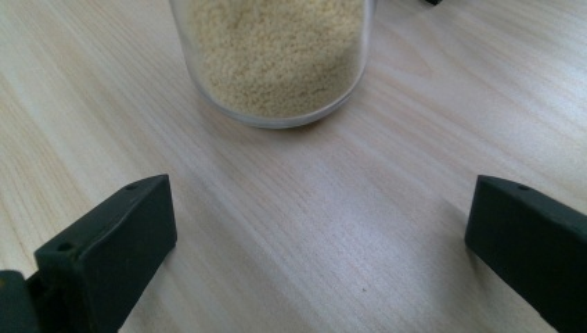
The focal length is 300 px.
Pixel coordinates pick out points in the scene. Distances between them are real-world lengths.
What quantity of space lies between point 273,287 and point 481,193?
0.067 m

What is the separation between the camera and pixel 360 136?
0.401ft

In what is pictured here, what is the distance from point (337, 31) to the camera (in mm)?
91

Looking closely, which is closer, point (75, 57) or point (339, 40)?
point (339, 40)

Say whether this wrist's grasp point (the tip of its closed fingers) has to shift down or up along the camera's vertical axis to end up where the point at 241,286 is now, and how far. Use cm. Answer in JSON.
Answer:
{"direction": "down", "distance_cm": 3.2}

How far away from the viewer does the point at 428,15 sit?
0.517ft

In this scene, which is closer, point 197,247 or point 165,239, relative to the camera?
point 165,239

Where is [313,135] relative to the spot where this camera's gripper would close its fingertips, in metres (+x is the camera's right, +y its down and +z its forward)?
(0.000, -0.019, 0.011)

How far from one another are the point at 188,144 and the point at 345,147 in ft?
0.205

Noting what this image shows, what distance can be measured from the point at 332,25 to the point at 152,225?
0.247 ft

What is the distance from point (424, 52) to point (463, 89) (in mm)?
27

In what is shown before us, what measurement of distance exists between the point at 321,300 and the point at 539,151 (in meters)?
0.104

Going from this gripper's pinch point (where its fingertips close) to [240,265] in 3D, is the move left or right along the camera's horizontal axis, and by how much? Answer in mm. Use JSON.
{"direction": "left", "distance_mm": 26}

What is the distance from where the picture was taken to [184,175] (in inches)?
4.50

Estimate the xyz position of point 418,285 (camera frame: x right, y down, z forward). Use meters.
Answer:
(0.040, 0.038, 0.096)

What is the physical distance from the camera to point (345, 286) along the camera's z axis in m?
0.096

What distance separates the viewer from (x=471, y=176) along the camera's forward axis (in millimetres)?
114

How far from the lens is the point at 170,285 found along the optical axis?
0.096m

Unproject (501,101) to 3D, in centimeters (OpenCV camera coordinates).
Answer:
(9.2, -2.8, 13.1)

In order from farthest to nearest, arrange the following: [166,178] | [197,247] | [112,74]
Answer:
[112,74] > [197,247] > [166,178]

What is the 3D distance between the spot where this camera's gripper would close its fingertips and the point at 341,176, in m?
0.010

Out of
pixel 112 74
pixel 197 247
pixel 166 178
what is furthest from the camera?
pixel 112 74

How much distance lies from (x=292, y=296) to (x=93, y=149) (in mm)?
96

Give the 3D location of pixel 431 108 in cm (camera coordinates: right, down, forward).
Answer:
(5.9, -2.5, 12.9)

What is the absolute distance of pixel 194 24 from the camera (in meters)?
0.091

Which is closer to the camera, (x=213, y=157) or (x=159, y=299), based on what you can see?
(x=159, y=299)

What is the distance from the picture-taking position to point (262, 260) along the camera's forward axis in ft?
0.327
